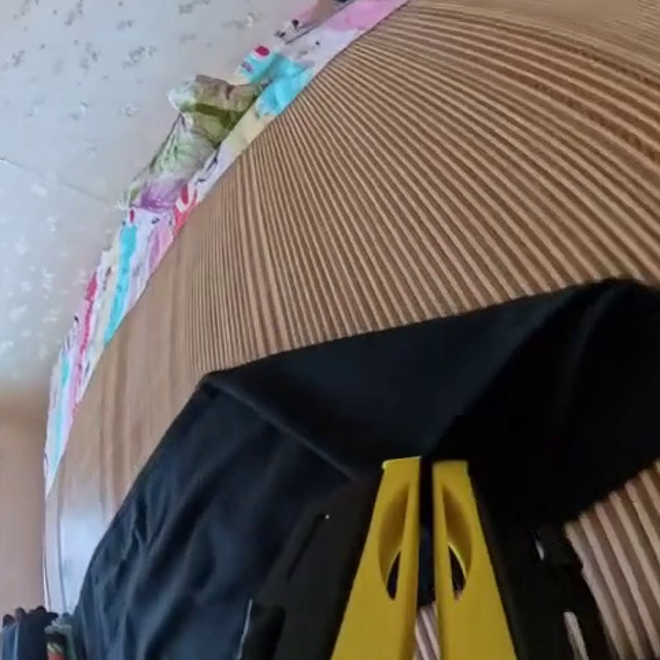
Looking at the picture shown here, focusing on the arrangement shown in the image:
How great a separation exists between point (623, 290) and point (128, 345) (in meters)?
0.736

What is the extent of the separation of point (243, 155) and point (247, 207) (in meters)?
0.191

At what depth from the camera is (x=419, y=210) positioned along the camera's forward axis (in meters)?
0.250

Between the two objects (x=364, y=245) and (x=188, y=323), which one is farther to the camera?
(x=188, y=323)

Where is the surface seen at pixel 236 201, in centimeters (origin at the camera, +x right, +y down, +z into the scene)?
(-12.9, -17.6, 52.9)

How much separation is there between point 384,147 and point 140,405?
1.436 ft

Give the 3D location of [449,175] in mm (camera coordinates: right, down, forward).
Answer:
(71, -105, 244)

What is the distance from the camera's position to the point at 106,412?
26.27 inches

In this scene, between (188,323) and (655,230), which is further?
(188,323)

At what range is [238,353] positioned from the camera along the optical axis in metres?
0.346

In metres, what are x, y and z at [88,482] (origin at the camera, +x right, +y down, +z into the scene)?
(-0.492, 0.249, 0.658)

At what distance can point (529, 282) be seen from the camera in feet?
0.559

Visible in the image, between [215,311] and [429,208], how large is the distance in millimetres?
261

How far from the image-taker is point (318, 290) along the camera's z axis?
293 millimetres

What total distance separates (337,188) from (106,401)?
1.964 feet

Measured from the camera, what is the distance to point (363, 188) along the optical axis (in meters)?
0.313

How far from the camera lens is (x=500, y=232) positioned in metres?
0.196

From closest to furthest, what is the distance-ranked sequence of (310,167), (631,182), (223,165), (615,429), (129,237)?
(615,429) → (631,182) → (310,167) → (223,165) → (129,237)

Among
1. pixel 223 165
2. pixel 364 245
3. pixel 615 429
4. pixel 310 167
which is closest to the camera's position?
pixel 615 429

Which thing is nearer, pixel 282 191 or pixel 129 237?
pixel 282 191

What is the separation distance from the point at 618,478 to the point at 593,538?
0.025 m

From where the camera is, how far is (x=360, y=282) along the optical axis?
0.858ft

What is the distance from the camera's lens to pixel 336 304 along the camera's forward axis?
272 mm
